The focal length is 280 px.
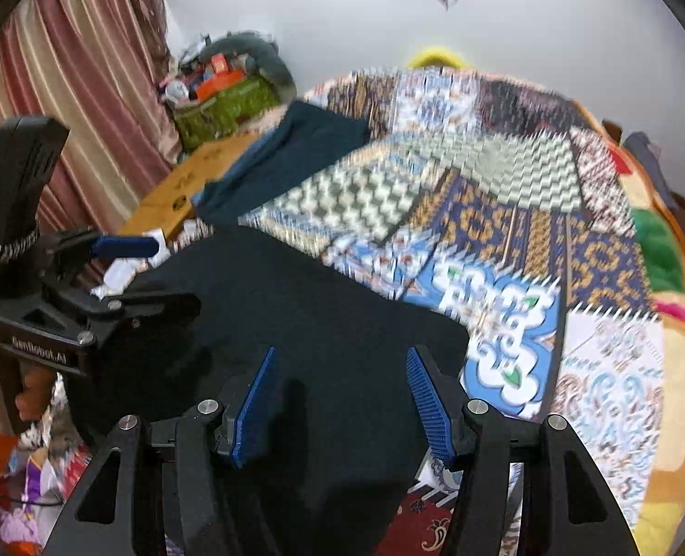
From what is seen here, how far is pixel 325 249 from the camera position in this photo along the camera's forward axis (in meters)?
0.260

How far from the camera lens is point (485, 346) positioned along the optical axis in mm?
188

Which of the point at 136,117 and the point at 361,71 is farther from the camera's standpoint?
the point at 136,117

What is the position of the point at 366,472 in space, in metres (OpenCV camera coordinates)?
(0.013, 0.102, 0.124)

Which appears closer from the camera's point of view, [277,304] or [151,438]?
[151,438]

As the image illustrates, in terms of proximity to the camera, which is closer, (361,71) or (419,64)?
(361,71)

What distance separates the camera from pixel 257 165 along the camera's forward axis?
18.91 inches

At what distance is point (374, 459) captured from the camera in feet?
0.427

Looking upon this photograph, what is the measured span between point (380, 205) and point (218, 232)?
17.7 cm

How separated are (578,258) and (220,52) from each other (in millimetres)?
1817

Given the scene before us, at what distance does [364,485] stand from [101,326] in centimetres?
14.4

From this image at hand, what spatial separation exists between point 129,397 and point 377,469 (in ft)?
0.524

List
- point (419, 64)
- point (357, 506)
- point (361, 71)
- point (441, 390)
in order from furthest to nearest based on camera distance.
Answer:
point (419, 64)
point (361, 71)
point (357, 506)
point (441, 390)

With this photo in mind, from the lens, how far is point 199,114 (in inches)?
51.44

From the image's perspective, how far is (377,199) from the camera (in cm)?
30.7

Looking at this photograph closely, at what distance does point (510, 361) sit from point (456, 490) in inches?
3.97

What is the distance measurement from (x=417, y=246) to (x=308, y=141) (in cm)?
34.9

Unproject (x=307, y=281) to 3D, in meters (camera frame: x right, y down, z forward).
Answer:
(-0.025, 0.002, 0.208)

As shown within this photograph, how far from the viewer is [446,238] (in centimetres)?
26.9

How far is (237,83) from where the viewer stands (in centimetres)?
123.8

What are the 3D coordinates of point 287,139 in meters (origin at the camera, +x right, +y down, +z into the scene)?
(-0.106, -0.270, 0.502)

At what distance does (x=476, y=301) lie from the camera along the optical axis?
21.6 centimetres

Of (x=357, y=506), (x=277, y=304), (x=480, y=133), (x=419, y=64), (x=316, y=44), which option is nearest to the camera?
(x=357, y=506)
